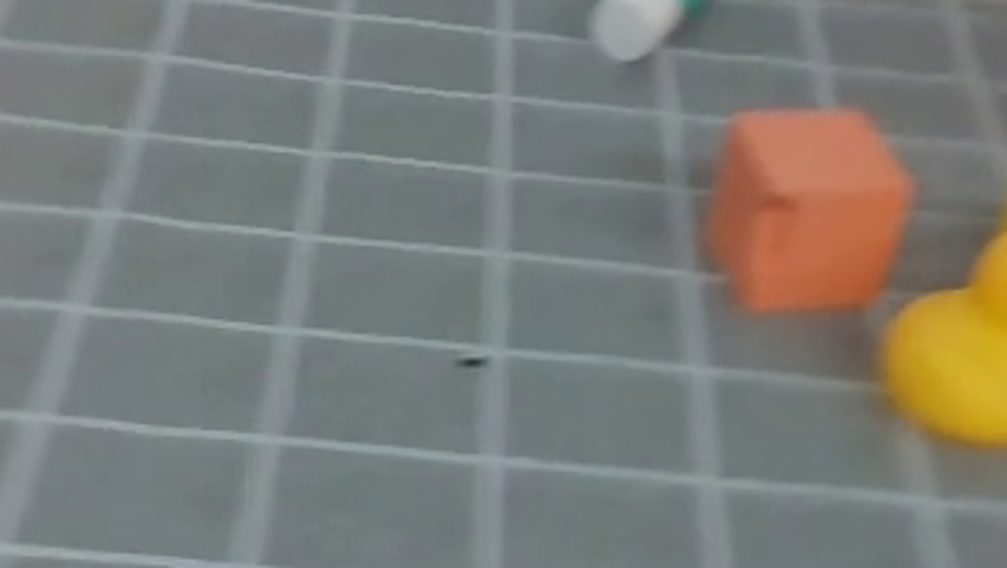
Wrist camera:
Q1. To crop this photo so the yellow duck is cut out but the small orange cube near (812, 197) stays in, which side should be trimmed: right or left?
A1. Right.

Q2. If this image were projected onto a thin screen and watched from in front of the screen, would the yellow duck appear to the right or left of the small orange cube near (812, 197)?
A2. Right.

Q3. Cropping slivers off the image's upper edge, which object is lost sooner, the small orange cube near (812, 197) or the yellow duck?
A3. The small orange cube.

